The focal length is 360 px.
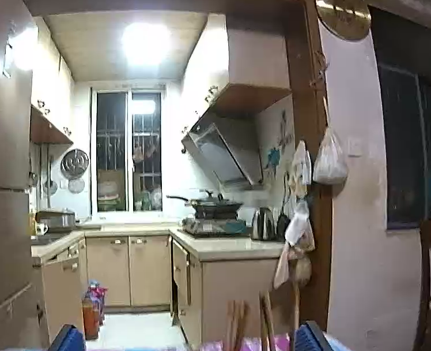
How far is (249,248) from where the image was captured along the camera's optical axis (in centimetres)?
182.4

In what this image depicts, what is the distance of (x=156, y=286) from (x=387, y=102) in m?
2.435

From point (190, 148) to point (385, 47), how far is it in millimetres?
2156

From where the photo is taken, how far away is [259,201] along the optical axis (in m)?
2.496

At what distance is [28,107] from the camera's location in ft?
3.971

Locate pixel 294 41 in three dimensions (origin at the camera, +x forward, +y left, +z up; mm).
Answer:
(1817, -435, 736)

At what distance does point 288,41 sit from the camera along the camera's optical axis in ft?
6.145

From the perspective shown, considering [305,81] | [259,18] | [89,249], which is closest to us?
[305,81]

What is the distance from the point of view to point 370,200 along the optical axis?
5.452 ft

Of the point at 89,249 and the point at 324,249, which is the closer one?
the point at 324,249

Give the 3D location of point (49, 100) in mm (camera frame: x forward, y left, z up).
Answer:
(2366, 1194, 587)

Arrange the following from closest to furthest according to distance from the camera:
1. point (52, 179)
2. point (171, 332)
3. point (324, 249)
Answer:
point (324, 249), point (171, 332), point (52, 179)

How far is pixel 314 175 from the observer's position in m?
1.573

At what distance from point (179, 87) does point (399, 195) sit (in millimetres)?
2636

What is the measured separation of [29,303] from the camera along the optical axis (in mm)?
1108

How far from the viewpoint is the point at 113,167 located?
11.938ft

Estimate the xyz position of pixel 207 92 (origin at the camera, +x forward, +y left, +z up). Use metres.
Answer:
(2.244, 0.044, 0.529)

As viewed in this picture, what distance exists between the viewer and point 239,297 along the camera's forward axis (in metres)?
1.762

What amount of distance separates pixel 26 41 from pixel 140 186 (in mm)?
2653

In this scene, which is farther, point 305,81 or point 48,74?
point 48,74

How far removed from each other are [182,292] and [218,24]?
1.780 metres

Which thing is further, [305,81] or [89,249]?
[89,249]

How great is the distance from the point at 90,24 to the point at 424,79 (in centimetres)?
231.1
